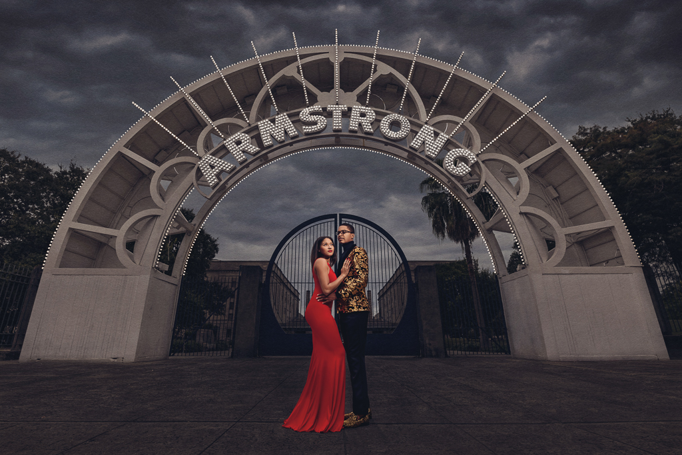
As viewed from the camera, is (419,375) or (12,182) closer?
(419,375)

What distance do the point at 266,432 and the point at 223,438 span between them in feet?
1.24

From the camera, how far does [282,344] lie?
12336 mm

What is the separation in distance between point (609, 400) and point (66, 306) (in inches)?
543

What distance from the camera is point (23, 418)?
3.39 metres

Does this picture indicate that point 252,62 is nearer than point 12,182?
Yes

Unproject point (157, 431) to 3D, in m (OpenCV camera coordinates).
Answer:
(-1.72, 1.91, 2.99)

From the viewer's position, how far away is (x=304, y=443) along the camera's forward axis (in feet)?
8.89

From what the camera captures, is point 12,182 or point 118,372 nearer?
point 118,372

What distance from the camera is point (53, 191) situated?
25.7 meters

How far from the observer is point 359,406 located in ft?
10.6

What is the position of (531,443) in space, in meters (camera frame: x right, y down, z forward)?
(1.59, 1.80, 2.66)

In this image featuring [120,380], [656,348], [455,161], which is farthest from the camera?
[455,161]

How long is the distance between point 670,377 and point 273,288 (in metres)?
11.5

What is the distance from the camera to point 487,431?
300cm

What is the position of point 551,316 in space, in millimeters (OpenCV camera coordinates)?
(6763, 2851, 10250)

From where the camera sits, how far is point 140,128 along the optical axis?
38.8 feet

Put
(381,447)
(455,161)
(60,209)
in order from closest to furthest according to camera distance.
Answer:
(381,447) → (455,161) → (60,209)

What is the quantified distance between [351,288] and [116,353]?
33.0ft

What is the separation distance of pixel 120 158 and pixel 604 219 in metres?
17.8

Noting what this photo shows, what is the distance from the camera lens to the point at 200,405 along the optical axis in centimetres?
412

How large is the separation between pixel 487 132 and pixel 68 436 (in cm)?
1492

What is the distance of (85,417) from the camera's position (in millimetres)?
3465
